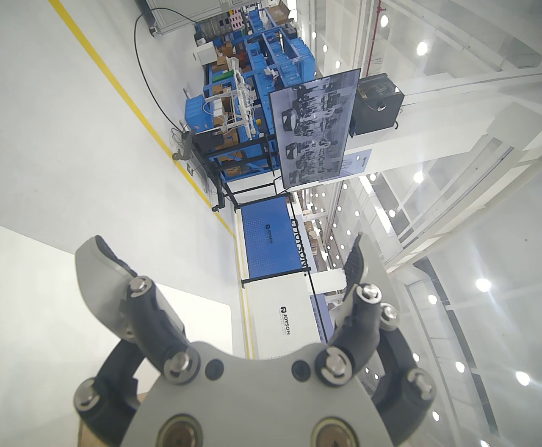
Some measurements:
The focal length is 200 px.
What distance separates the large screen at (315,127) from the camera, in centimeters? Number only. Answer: 206.8
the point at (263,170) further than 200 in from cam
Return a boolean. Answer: false
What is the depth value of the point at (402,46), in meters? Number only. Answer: 3.276
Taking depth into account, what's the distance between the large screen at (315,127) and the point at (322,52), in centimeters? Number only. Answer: 451.9
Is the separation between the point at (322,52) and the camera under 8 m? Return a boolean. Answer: true
